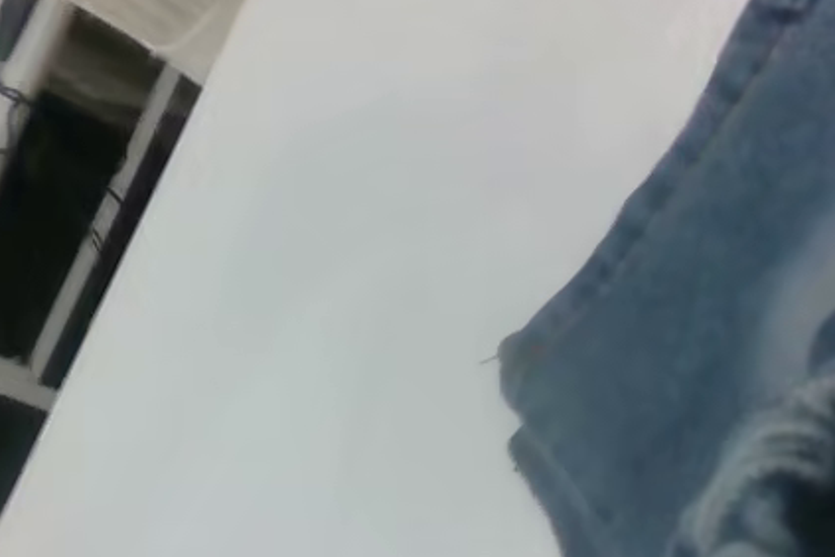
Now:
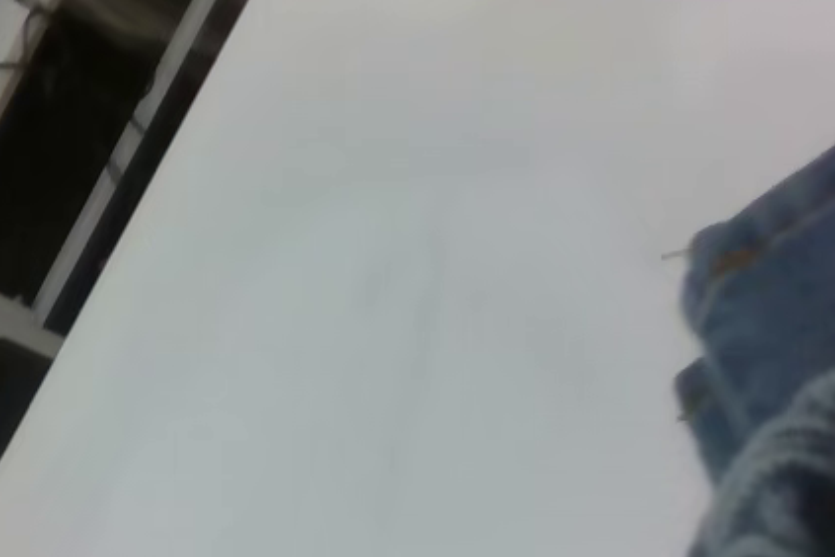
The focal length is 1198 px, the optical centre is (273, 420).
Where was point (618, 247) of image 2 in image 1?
[450, 298]
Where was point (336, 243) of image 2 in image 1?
[264, 303]
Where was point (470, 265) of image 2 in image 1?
[356, 315]
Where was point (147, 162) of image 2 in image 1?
[125, 229]
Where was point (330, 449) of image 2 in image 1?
[264, 457]
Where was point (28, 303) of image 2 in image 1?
[24, 362]
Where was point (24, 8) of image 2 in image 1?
[7, 99]
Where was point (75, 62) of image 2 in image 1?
[56, 144]
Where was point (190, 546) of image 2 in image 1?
[166, 541]
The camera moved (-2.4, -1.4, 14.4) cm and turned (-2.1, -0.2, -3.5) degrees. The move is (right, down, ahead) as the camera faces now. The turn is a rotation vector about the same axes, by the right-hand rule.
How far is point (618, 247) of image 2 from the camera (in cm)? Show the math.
Match in image 1: (450, 298)
Lens distortion: small
Without the rotation = (450, 298) rotated by (2.1, 0.2, 3.5) degrees = (464, 265)
Disparity in x = 464 - 618 = -154 px
Pixels from centre = 464 - 273 = 191 px
Depth = (focal length · move right - pixels from centre · move ahead) / disparity = (1198 · (-2.4) - 191 · 14.4) / (-154) = (-2875.2 - 2750.4) / (-154) = -5625.6 / (-154) = 36.5 cm
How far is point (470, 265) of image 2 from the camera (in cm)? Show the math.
Match in image 1: (356, 315)
Lens distortion: small
Without the rotation = (356, 315) rotated by (2.1, 0.2, 3.5) degrees = (368, 276)
Disparity in x = 368 - 470 = -102 px
Pixels from centre = 368 - 273 = 95 px
Depth = (focal length · move right - pixels from centre · move ahead) / disparity = (1198 · (-2.4) - 95 · 14.4) / (-102) = (-2875.2 - 1368) / (-102) = -4243.2 / (-102) = 41.6 cm
